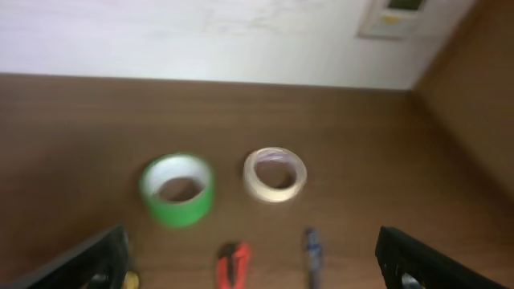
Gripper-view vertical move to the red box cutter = down
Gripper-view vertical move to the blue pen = down
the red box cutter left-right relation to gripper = left
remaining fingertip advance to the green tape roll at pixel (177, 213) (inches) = 7.5
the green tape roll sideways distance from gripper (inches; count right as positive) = -3.9
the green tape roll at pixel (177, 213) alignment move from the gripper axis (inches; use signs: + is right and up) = [-3.9, -5.8]
